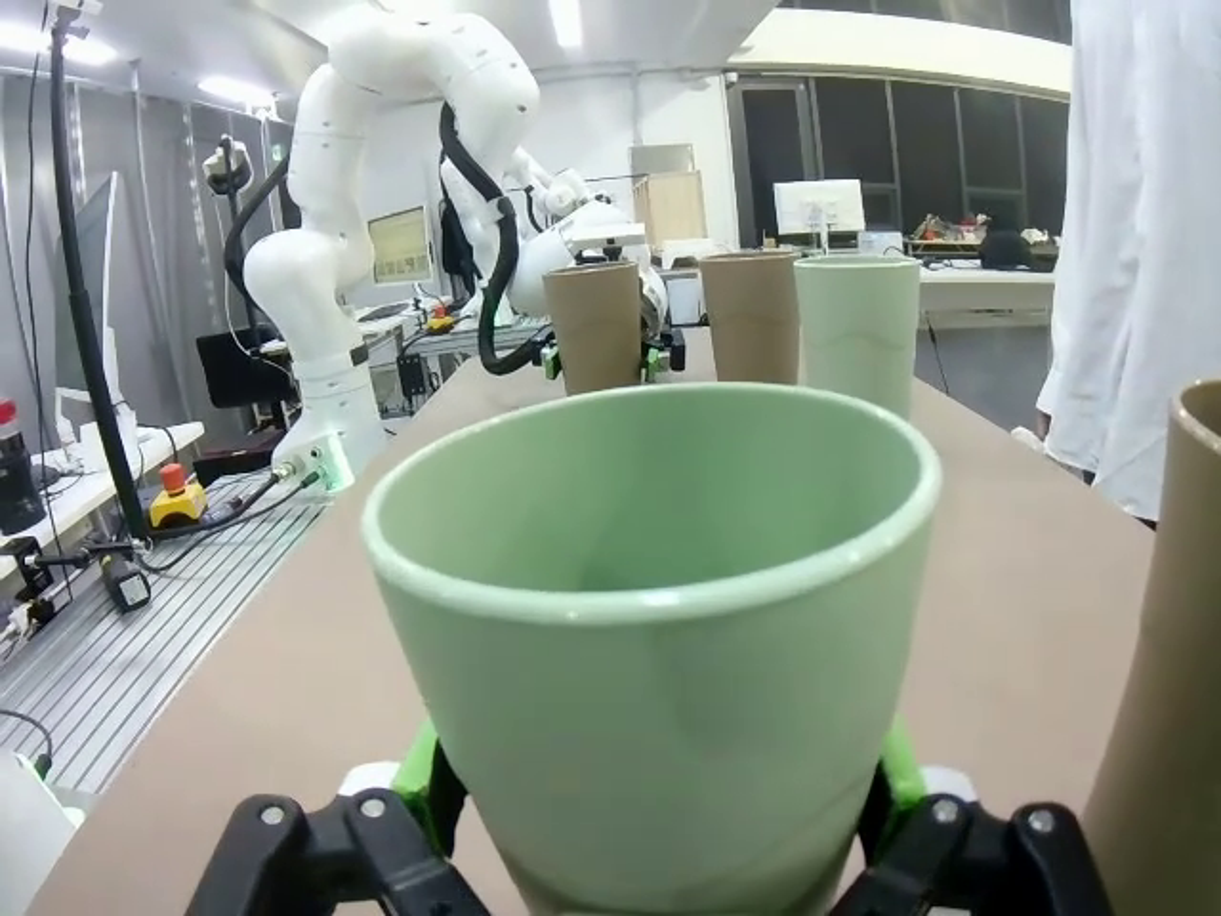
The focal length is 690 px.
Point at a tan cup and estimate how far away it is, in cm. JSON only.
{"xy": [592, 296], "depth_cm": 57.5}
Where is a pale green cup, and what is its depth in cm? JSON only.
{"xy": [859, 304], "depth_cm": 40.2}
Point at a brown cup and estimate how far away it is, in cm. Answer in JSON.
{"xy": [748, 285], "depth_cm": 52.4}
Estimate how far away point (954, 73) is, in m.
4.862
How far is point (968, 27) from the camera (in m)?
4.687
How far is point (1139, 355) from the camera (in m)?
0.528
